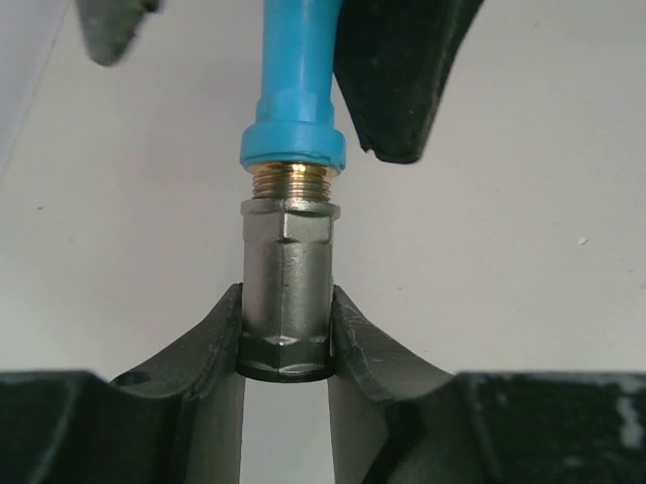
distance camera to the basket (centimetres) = not in this picture
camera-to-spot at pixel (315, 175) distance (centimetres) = 11.1
